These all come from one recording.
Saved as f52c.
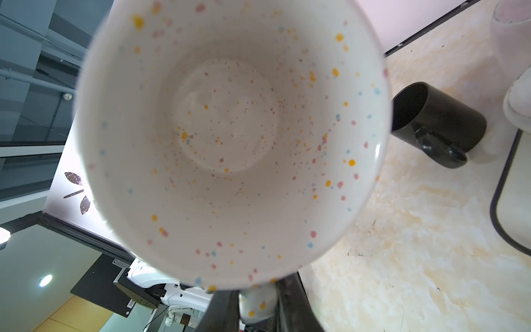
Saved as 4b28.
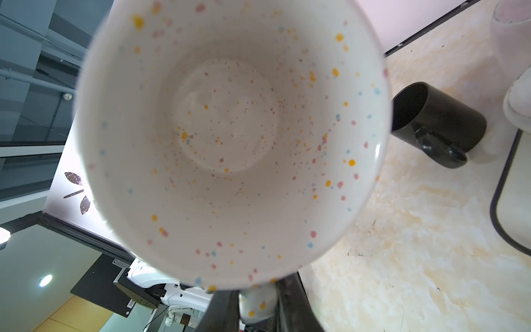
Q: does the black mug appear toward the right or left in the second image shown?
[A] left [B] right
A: B
